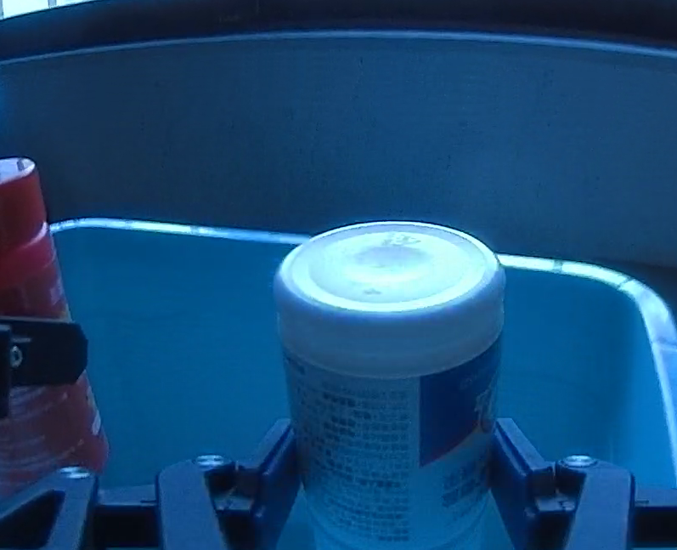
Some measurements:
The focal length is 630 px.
(1) The surface at <195, 429> nearer to the lens than the surface at <422, 308>? Reply YES or NO.
Solution: NO.
(2) Can you see the white jar? Reply YES or NO.
Solution: YES.
